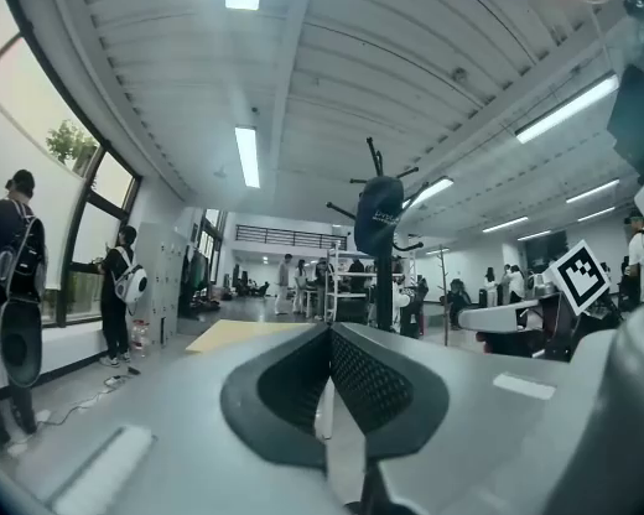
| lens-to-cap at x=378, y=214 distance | 0.48 metres |
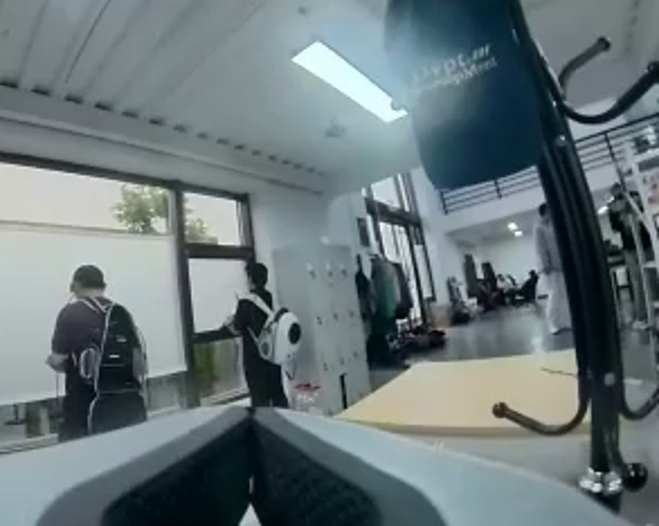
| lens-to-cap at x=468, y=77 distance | 0.28 metres |
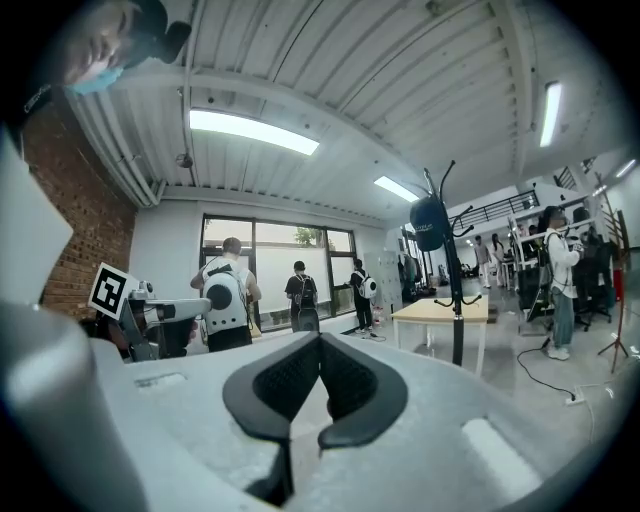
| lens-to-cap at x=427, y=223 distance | 0.57 metres |
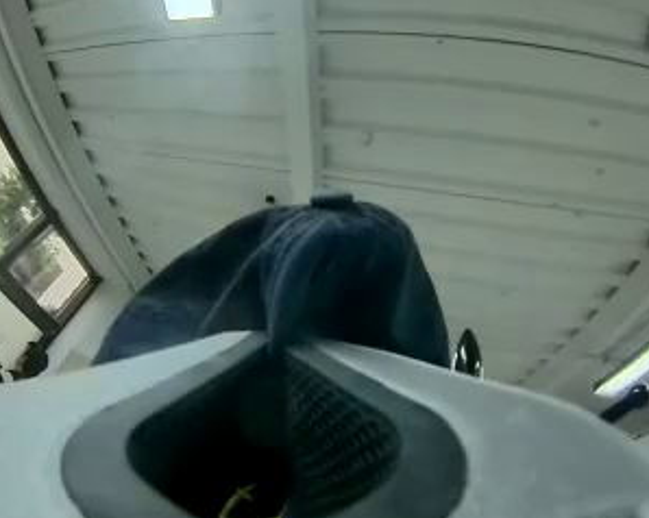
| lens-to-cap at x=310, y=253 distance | 0.10 metres |
